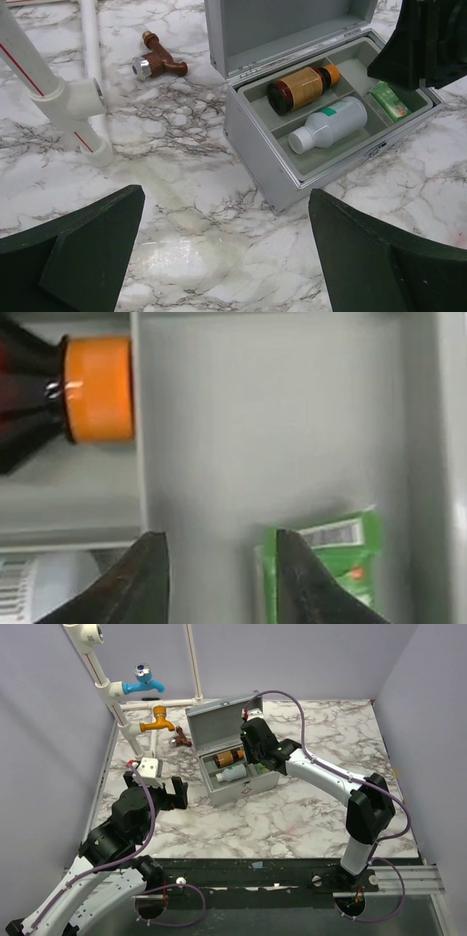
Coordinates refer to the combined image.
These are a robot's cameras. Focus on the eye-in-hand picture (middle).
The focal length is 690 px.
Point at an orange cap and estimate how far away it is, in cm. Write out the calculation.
Pixel: (100, 389)
Opposite edges: (96, 339), (101, 440)
Size in the image = √((101 - 96)² + (440 - 339)²) = 101 px
True size ≈ 2.6 cm
Distance from the camera = focal length · true size / size in the image = 690 · 2.6 / 101 = 17.8 cm
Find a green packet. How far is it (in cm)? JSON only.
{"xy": [350, 561], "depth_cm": 19.2}
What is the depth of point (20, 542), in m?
0.185
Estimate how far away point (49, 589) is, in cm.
16.6
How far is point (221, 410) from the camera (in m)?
0.204
